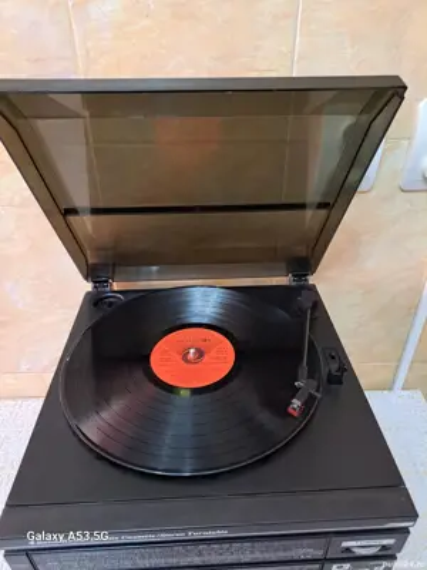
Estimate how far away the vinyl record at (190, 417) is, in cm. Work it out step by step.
Edges: (60, 393), (320, 393)
Actual size ~ 31.8 cm
Apparent size = 320 - 60 = 260 px
Focal length ~ 390 px
Distance from the camera = focal length * actual size / apparent size = 390 * 31.8 / 260 = 47.7 cm
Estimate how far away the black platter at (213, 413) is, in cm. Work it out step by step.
Edges: (62, 399), (317, 401)
Actual size ~ 31.2 cm
Apparent size = sqrt((317 - 62)**2 + (401 - 399)**2) = 255 px
Distance from the camera = focal length * actual size / apparent size = 390 * 31.2 / 255 = 47.7 cm
